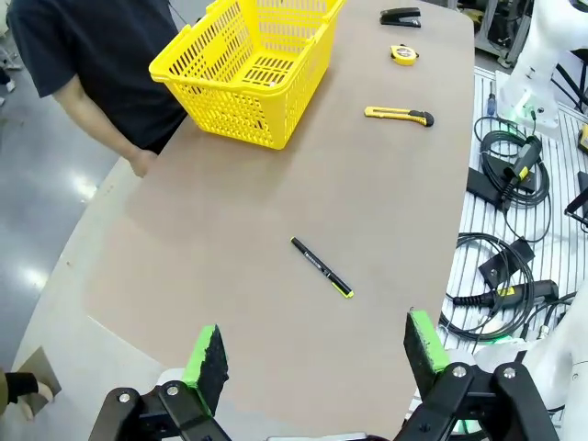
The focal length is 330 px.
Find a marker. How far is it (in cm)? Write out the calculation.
Pixel: (342, 287)
Opposite edges: (292, 237), (351, 296)
Apparent size = √((351 − 292)² + (296 − 237)²) = 83 px
Physical size ≈ 13.3 cm
Depth = focal length × physical size / apparent size = 330 × 13.3 / 83 = 52.9 cm
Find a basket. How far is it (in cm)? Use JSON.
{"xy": [243, 71], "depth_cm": 72.2}
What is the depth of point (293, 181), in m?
0.590
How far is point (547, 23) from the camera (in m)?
0.542
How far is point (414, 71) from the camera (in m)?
0.700
